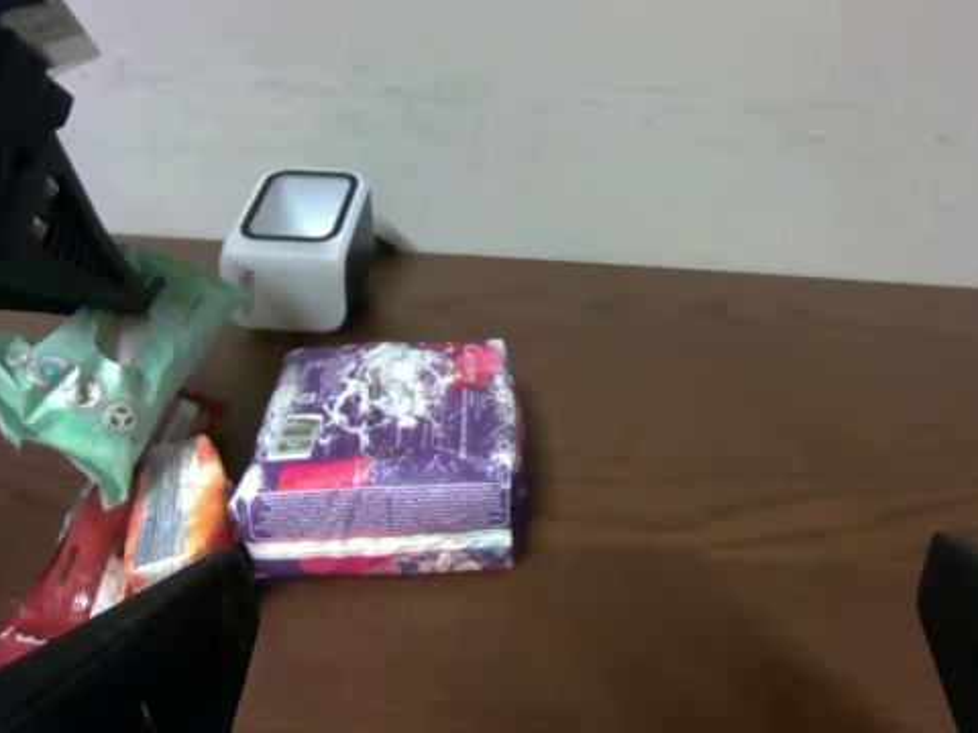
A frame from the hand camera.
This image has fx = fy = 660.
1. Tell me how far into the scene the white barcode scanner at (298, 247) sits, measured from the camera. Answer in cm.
45.5cm
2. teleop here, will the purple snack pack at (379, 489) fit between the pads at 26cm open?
yes
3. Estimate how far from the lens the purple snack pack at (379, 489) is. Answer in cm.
26.9cm
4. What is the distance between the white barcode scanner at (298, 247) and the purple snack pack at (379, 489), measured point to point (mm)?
253mm
